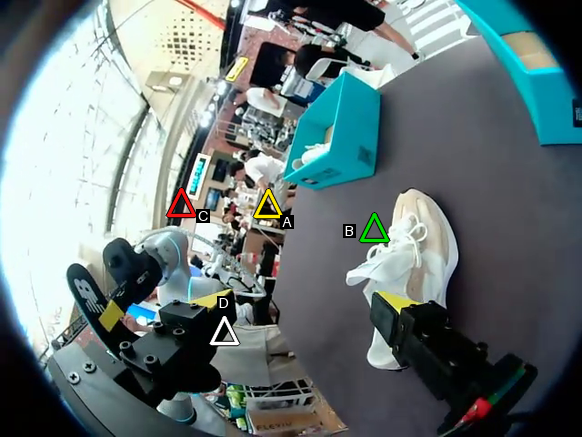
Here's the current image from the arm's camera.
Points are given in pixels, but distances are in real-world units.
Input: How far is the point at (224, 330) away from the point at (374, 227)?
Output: 0.397 m.
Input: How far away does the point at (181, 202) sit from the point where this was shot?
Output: 5.990 m.
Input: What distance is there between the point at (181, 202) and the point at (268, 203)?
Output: 5.198 m.
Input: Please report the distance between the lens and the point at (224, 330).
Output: 0.090 m.
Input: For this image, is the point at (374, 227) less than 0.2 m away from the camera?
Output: No.
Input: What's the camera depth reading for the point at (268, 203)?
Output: 2.718 m.
